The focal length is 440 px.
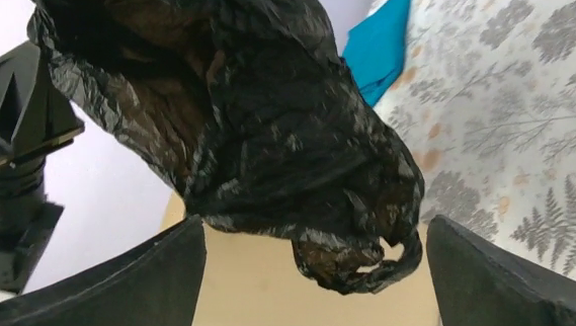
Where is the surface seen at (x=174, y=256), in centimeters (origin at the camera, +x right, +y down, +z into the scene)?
(-3.0, 2.5, 11.7)

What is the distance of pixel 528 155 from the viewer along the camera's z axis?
14.98 inches

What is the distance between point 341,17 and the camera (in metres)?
0.94

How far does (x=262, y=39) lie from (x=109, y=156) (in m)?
0.75

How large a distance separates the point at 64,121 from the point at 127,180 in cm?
56.6

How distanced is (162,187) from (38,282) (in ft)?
0.95

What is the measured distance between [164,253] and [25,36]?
0.86 meters

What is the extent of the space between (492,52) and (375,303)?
0.30 metres

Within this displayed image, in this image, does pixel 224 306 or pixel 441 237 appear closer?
pixel 441 237

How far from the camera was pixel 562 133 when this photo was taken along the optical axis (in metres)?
0.35

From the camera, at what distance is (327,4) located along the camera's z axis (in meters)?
0.93

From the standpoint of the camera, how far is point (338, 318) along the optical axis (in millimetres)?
402

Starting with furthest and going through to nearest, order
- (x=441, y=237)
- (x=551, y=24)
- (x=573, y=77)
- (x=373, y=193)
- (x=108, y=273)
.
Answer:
1. (x=551, y=24)
2. (x=573, y=77)
3. (x=373, y=193)
4. (x=441, y=237)
5. (x=108, y=273)

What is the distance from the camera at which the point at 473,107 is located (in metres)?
0.48

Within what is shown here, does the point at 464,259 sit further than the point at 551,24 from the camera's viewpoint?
No

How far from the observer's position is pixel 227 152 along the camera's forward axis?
20.5cm

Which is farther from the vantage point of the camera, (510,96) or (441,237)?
(510,96)

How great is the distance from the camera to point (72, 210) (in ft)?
2.84

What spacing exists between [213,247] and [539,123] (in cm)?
31.3

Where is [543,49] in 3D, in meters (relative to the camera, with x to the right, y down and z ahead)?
(0.247, -0.110, 0.407)

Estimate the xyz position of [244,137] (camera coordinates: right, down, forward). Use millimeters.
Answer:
(-20, -12, 203)

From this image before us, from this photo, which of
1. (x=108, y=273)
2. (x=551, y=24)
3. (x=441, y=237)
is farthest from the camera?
(x=551, y=24)

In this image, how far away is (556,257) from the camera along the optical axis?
0.32 meters
